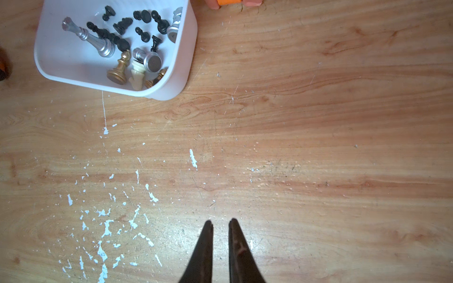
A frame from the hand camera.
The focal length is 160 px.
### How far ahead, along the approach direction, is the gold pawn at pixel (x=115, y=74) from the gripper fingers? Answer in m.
Roughly 0.210 meters.

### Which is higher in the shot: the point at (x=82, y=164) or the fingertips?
The point at (x=82, y=164) is higher in the shot.

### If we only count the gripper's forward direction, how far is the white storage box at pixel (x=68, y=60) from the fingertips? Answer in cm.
24.4 centimeters from the fingertips.

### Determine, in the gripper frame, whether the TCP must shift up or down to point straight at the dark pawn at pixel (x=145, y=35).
To aim directly at the dark pawn at pixel (x=145, y=35), the end effector must shift, in its own frame, up.

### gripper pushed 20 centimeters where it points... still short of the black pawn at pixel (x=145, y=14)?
Yes

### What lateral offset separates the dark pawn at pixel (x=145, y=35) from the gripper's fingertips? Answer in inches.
That's 5.1 inches left.

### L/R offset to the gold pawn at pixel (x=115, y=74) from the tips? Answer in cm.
17.4 centimeters left or so.

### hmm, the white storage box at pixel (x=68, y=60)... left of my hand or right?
It's left for the white storage box at pixel (x=68, y=60).

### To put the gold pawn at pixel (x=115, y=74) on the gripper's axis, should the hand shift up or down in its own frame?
To aim directly at the gold pawn at pixel (x=115, y=74), the end effector must shift, in its own frame, up.

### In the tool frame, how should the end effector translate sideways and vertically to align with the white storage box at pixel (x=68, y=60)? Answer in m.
The in-plane displacement from the gripper axis to the white storage box at pixel (x=68, y=60) amounts to 0.274 meters left and 0.077 meters up.

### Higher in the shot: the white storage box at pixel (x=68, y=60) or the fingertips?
In the shot, the white storage box at pixel (x=68, y=60) appears higher than the fingertips.

